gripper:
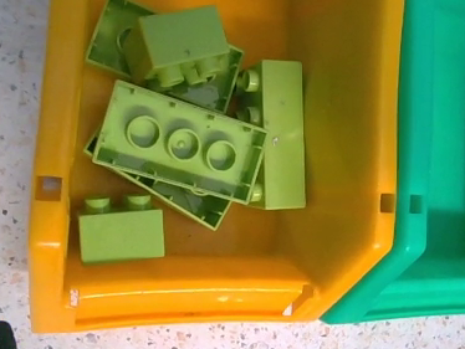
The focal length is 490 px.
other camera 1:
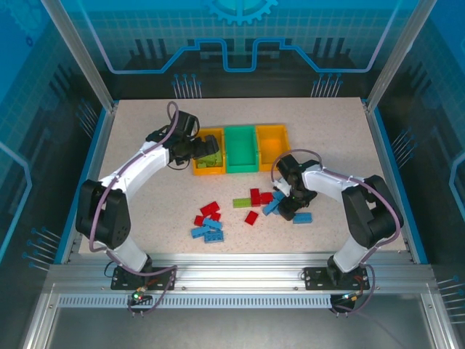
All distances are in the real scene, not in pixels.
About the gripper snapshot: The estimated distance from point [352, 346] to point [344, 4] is 0.176 m.
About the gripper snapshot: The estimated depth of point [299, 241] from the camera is 0.214 m.
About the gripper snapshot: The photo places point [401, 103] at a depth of 0.174 m.
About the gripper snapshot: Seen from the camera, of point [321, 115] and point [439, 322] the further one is point [439, 322].
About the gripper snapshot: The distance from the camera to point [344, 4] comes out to 0.194 m.
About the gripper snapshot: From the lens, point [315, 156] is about 0.205 m away.
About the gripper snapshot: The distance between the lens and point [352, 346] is 0.260 m.
